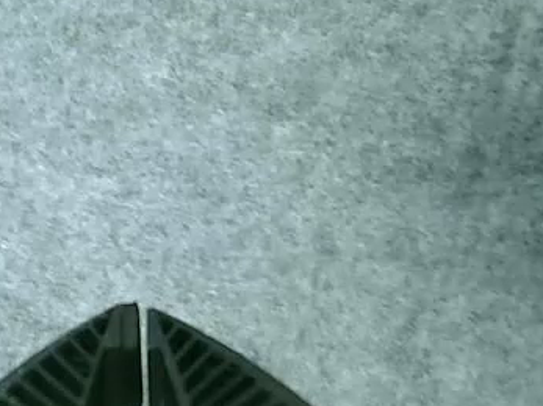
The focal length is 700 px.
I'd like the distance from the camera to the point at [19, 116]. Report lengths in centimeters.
26.0cm or so.
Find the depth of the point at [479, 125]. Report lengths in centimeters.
22.7cm or so.
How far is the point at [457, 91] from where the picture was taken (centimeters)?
Approximately 22.8cm.
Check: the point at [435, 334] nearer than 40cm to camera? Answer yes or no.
yes
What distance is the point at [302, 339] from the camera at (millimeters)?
Roughly 238mm from the viewpoint.
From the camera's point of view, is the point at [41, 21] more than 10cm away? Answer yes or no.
yes
